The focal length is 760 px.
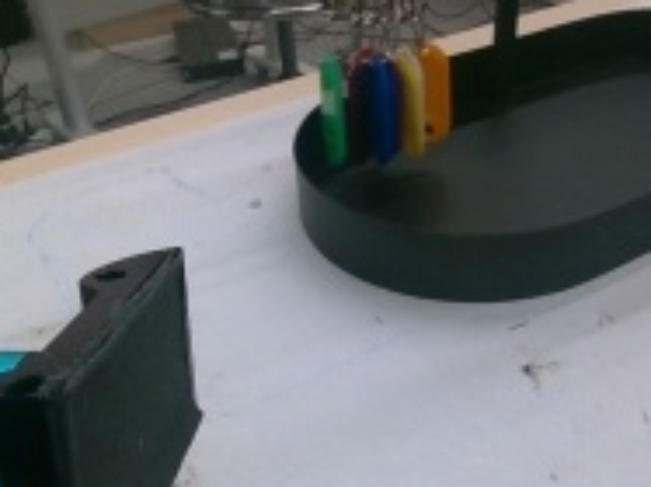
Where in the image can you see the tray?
[617,203]

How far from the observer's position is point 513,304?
0.274 meters

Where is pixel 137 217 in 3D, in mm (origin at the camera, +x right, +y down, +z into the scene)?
(-84, -11, 349)

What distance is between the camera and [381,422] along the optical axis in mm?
232

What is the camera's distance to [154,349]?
9.1cm

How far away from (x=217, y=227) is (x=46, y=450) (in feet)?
0.876

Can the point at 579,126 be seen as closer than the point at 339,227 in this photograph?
No

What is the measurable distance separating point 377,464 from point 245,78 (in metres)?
2.041

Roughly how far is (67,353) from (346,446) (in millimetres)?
159

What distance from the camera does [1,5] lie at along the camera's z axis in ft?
8.071

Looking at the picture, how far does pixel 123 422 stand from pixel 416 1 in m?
0.262

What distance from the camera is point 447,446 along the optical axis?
0.221m

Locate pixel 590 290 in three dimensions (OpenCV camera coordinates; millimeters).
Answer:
(99, 18, 276)

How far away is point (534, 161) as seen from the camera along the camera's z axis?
14.07 inches

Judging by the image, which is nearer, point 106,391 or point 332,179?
point 106,391

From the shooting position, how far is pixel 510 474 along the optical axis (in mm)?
210

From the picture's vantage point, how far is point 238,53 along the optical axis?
220.5 cm
